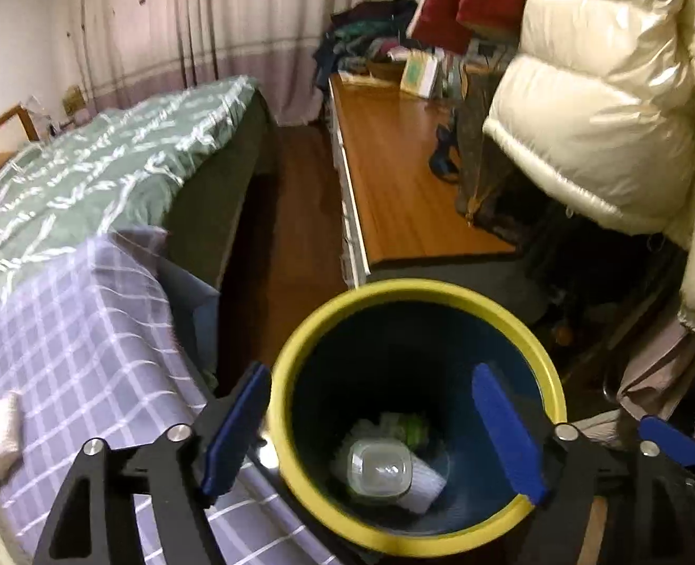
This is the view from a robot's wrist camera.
> Check whether the distance from the camera to the spot at pixel column 218, row 100 is below 19 in.
A: Yes B: No
B
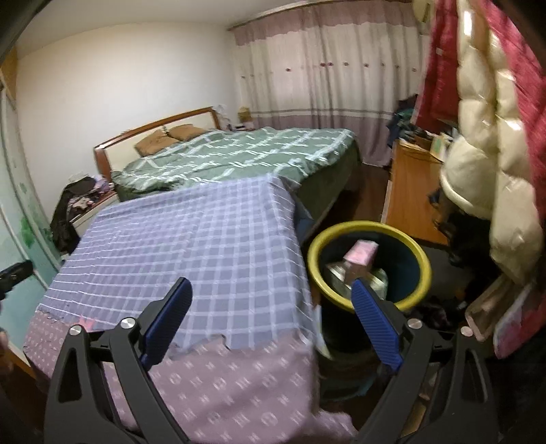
> Check whether the distance from the camera to the spot at pixel column 101, row 306 is below 6 in.
A: Yes B: No
B
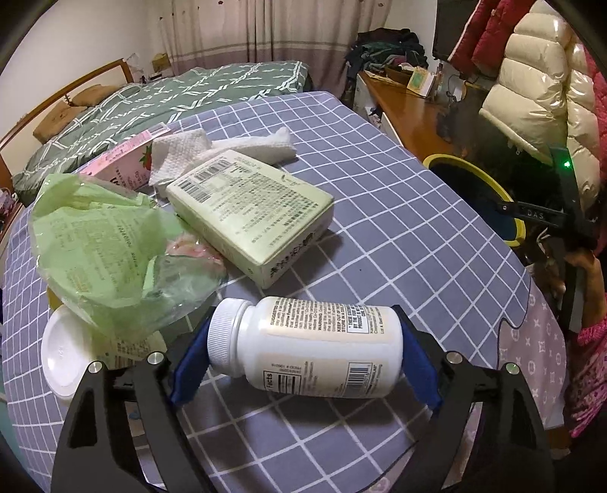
> Check whether the distance from the camera to the spot at pixel column 107, row 188 is below 2.7 in.
A: No B: Yes
A
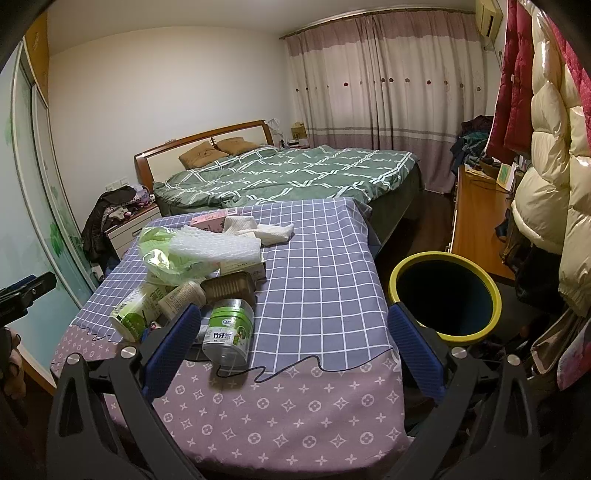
> Check whether the distance from the camera to the spot at pixel column 171, row 124 is below 60 in.
A: Yes B: No
B
